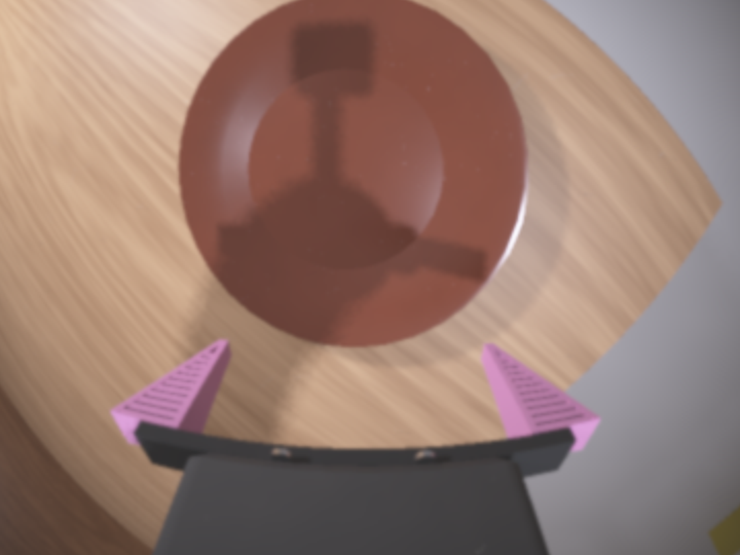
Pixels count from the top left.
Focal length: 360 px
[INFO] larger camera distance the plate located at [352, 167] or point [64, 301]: Point [64, 301]
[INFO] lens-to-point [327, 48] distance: 180 mm
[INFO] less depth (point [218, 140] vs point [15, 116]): Point [218, 140]
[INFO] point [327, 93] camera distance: 194 mm
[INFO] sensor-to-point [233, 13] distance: 187 mm
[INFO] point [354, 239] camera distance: 221 mm
